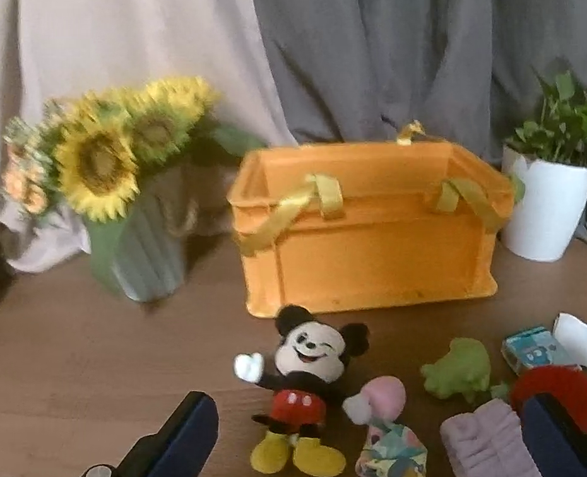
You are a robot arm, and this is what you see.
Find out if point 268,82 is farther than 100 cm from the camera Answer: Nope.
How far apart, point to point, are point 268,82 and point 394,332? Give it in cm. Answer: ~42.0 cm
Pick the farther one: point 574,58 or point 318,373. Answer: Point 574,58 is more distant.
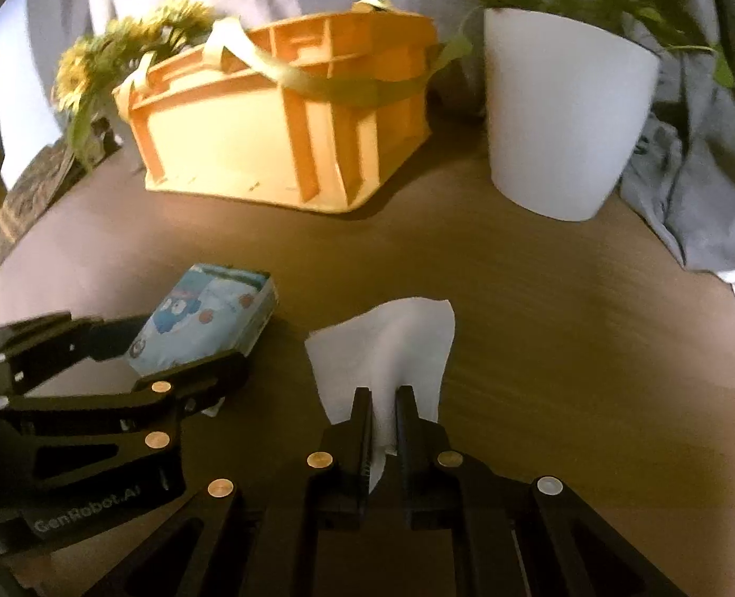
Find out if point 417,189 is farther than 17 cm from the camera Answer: Yep.
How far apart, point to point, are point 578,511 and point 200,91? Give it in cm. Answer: ~30.5 cm
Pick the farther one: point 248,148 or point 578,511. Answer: Point 248,148 is more distant.
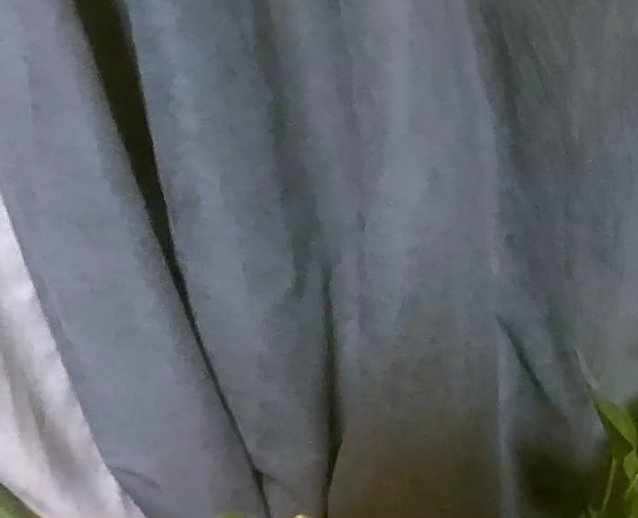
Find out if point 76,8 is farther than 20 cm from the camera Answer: Yep.
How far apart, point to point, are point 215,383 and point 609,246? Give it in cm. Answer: ~26.7 cm
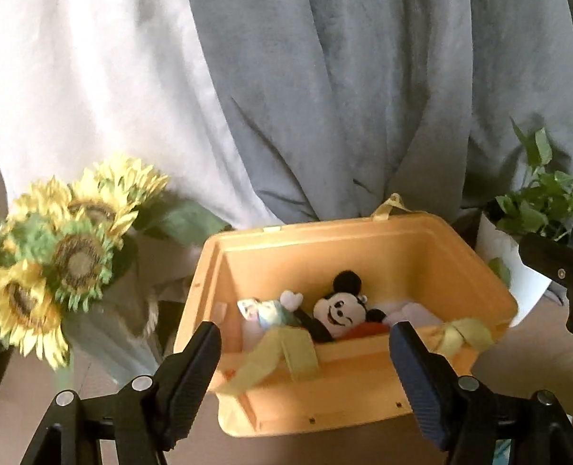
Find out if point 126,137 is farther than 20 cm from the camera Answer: Yep.
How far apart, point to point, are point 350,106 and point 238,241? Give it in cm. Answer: ~21.1 cm
